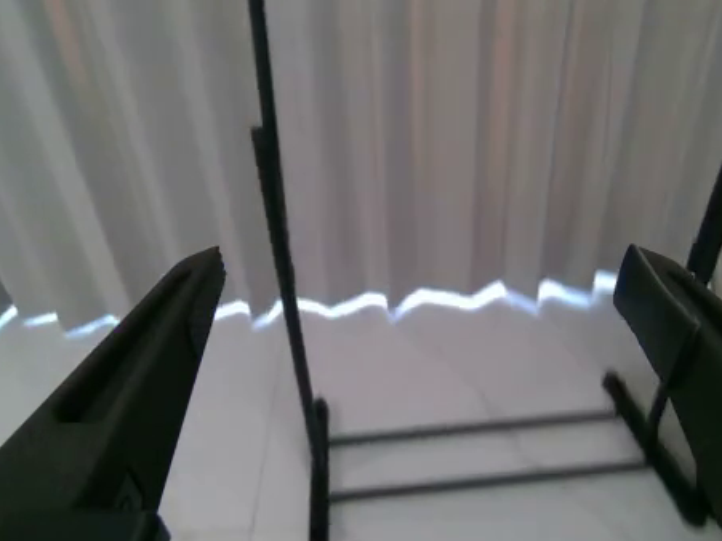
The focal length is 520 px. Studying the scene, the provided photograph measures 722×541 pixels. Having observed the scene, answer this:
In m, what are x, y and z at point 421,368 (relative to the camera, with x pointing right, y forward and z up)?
(0.162, 1.358, -0.259)

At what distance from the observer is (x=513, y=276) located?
1.55 meters

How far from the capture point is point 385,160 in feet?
4.46

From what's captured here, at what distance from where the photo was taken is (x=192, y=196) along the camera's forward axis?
4.583ft

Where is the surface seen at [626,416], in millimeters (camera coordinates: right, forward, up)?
(609, 1156, -335)

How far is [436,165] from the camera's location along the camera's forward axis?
4.562ft

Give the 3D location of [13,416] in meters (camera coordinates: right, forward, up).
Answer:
(-0.840, 1.273, -0.355)

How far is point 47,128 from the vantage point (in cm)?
128.6

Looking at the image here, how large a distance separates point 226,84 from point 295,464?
0.89m

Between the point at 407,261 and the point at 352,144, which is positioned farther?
the point at 407,261

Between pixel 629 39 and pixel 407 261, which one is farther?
pixel 407 261

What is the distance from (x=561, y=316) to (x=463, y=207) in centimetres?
43.9

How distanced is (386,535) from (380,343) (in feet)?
1.86

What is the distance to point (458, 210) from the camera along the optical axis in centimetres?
144.3

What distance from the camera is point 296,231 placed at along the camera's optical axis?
1.48 m

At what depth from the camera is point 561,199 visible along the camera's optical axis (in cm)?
143.2

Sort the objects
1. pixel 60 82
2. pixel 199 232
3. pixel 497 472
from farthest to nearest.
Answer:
1. pixel 199 232
2. pixel 60 82
3. pixel 497 472

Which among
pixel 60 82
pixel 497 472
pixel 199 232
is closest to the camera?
pixel 497 472

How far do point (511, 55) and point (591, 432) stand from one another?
905 mm

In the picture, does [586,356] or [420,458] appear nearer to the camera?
[420,458]

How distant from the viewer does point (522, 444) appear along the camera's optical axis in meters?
1.13

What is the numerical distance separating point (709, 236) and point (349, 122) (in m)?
0.84

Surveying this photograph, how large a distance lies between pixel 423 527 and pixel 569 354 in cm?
64.3
